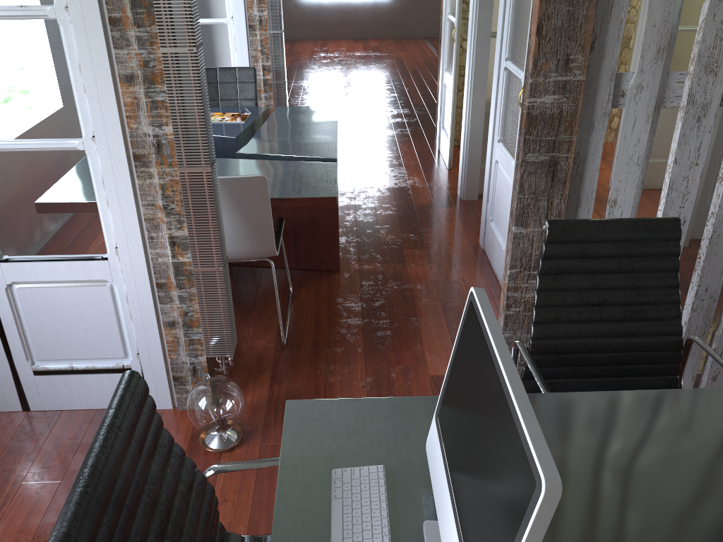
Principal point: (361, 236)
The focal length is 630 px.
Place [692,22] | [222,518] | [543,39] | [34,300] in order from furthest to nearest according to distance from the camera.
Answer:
[692,22], [34,300], [222,518], [543,39]

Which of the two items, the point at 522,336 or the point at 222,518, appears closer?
the point at 222,518

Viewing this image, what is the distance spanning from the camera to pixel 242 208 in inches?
104

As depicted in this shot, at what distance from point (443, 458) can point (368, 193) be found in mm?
3628

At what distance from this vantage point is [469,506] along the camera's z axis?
103cm

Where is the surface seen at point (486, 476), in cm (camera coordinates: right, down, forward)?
(19, 38, 97)

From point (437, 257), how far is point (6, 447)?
2.42 meters

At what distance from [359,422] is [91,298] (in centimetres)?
138

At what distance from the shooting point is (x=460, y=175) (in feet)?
15.1

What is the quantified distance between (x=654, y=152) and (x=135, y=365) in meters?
3.94

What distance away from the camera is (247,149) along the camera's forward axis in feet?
12.0

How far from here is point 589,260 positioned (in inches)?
76.1

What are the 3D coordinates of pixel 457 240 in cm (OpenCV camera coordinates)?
(62, 3, 405)

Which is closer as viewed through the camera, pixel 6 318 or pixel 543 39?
pixel 543 39

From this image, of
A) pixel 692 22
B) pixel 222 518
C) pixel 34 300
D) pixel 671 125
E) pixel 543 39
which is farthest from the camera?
pixel 692 22

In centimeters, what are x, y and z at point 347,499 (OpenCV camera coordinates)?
(-3, 56, 132)

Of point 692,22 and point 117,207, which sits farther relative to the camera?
point 692,22

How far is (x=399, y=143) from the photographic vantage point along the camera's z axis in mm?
5859

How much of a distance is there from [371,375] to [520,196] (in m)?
1.15

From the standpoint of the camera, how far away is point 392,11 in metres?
11.2

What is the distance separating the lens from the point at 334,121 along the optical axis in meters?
4.19

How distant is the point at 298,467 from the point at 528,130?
1.28 metres

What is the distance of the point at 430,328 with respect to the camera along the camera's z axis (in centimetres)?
317
